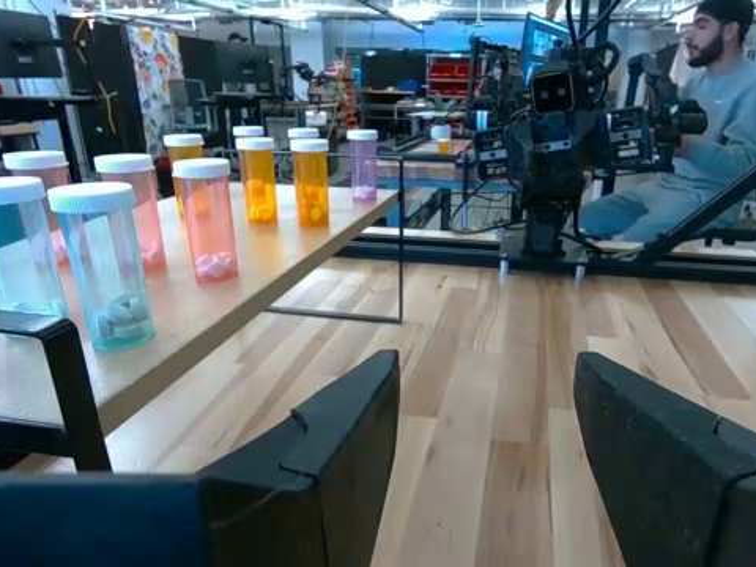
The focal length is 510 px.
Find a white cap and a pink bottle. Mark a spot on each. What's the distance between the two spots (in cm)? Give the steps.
White cap: pixel (106, 196), depth ≈ 19.3 cm
Pink bottle: pixel (200, 174), depth ≈ 25.5 cm
Offset in the image plane ≈ 2.3 cm
Depth offset = 25.5 - 19.3 = 6.2 cm
Total distance = √(offset in the image plane² + depth offset²) = √(2.3² + 6.2²) = 6.6 cm
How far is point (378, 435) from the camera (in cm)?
8.2
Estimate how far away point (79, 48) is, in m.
3.595
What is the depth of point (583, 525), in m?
0.312
